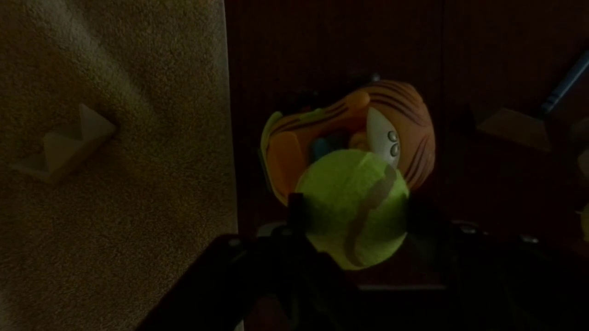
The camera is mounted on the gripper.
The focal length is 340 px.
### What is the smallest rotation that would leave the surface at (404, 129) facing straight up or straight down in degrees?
17

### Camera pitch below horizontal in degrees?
81

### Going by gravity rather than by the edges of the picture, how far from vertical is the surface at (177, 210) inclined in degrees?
89

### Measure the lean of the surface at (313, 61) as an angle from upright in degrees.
90

